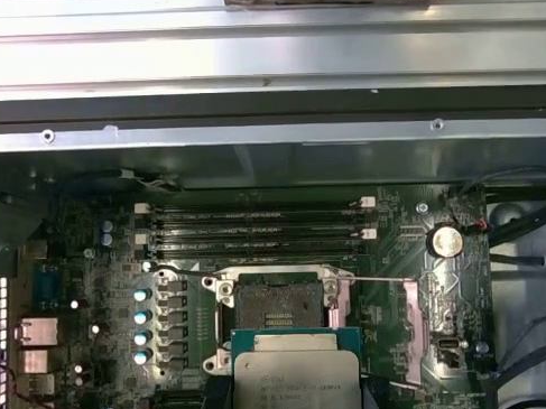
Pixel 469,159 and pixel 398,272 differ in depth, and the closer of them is pixel 469,159.
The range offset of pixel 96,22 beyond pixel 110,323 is 5 cm.
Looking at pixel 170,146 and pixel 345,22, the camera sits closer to pixel 170,146.
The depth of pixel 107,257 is 30 cm.
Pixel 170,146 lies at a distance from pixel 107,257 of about 17 cm.
